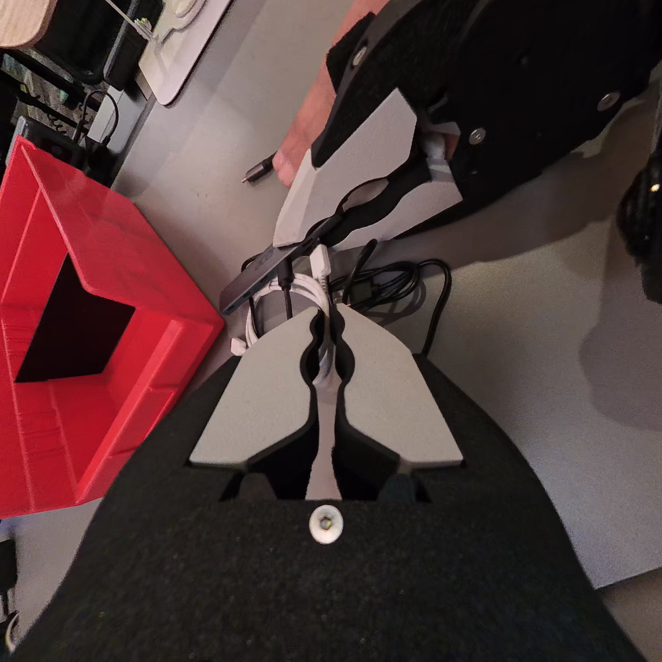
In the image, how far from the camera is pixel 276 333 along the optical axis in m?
0.105

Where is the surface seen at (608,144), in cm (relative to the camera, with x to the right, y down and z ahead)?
(12.5, -8.4, 12.5)

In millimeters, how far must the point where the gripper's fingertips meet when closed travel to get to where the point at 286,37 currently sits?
271

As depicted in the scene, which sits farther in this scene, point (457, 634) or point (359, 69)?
point (359, 69)

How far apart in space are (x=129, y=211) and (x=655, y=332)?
17.17 inches

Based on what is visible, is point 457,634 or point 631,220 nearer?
point 457,634

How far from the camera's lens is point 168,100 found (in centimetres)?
33.5

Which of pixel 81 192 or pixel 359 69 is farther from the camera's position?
pixel 81 192

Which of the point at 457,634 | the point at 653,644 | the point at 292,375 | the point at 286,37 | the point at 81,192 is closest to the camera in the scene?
the point at 457,634

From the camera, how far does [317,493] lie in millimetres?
182

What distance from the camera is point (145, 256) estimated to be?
0.240 m

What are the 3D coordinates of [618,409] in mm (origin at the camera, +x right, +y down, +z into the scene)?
(118, 32, 115)

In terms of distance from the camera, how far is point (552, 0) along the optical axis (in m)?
0.073

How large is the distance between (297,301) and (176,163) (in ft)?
0.835

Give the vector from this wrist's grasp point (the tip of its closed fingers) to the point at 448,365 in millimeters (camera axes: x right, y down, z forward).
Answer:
(65, 28, 6)

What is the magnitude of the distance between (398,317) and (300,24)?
27.0 cm

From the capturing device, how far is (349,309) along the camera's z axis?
122mm

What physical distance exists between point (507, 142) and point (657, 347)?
10.1 centimetres

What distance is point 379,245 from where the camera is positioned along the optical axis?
0.178 m

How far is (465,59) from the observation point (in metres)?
0.084

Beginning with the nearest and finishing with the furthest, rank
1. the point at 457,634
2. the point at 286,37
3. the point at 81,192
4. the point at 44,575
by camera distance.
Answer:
the point at 457,634
the point at 286,37
the point at 81,192
the point at 44,575

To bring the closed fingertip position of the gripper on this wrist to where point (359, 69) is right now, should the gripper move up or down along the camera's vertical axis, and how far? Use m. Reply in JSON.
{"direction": "up", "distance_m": 0.072}

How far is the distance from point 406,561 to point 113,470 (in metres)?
0.292

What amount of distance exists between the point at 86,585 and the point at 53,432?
1.062ft

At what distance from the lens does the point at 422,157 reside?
0.129m

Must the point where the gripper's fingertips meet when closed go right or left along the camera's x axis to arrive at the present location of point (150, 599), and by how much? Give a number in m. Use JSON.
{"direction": "left", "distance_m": 0.025}

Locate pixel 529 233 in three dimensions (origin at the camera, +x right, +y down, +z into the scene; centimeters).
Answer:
(9.8, -4.8, 13.7)
